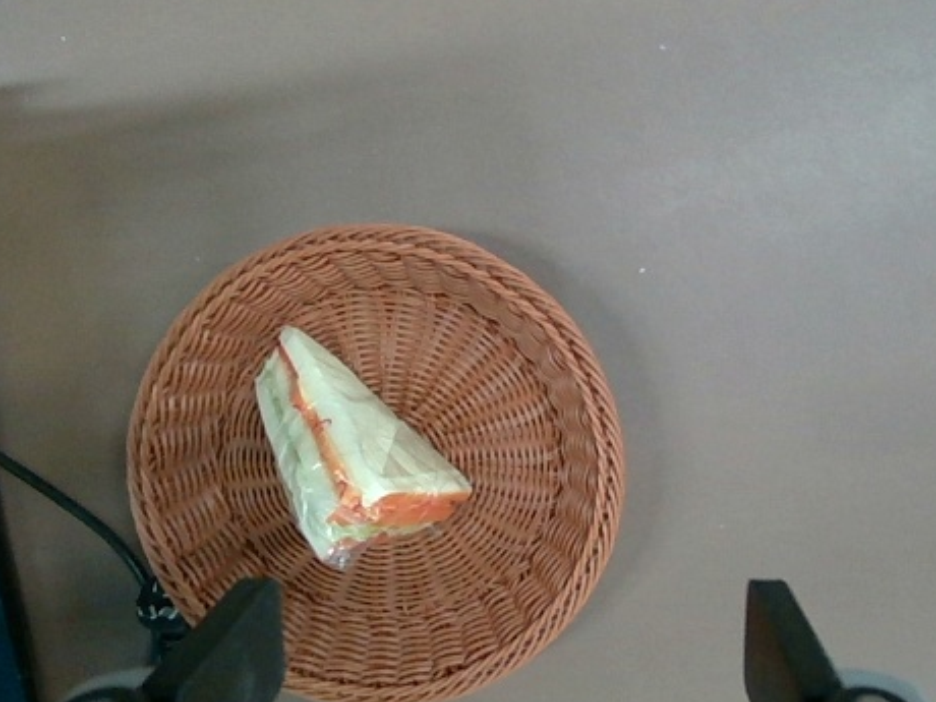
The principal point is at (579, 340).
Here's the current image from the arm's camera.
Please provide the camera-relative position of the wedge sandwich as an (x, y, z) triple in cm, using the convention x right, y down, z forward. [-11.7, 5.7, 40.6]
